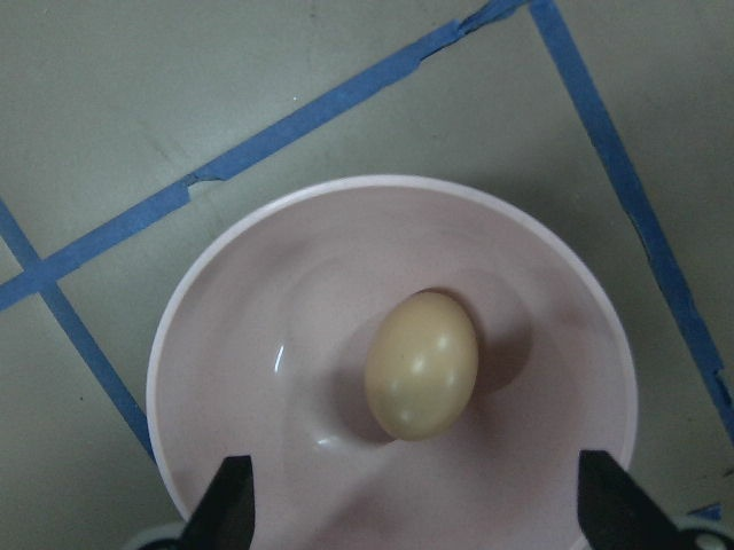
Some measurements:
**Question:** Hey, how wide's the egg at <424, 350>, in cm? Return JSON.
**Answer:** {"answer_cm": 4.2}

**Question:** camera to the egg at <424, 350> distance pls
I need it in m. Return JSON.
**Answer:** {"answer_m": 0.195}

